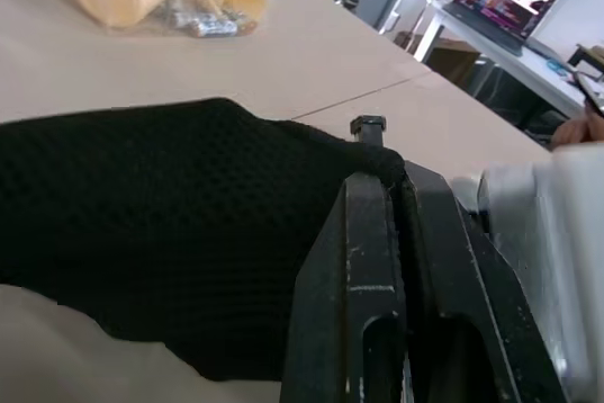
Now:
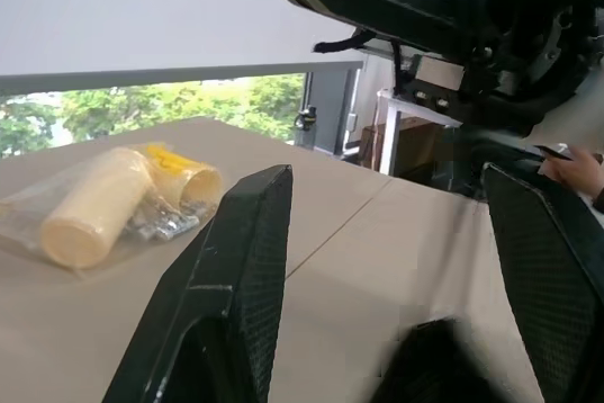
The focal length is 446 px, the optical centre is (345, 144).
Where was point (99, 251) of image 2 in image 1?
[134, 11]
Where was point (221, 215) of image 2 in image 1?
on the gripper
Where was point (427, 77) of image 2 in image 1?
moved
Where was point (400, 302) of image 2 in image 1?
hidden
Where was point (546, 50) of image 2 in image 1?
moved
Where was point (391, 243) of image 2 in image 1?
[419, 124]
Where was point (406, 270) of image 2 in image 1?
[428, 151]
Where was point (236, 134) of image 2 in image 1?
out of view
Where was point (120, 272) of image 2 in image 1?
[148, 45]
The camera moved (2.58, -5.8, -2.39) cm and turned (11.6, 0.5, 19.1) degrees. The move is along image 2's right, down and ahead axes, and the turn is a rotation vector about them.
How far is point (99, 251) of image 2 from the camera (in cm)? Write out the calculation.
Same point in image 1: (134, 11)
Lens distortion: small
Corrected for the turn = (134, 11) rotated by (-11.6, -0.5, -19.1) degrees = (117, 177)
Shift in y = 177 - 251 = -74 px
Pixels from centre = 177 - 144 = 33 px
Depth = (focal length * move down - pixels from centre * move ahead) / shift = (446 * (-5.8) - 33 * (-2.39)) / (-74) = (-2586.8 - (-78.87)) / (-74) = -2507.93 / (-74) = 33.9 cm
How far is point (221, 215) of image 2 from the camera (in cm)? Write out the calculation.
Same point in image 1: it moves with the camera, so can't triangulate
Depth ~ 7.4 cm
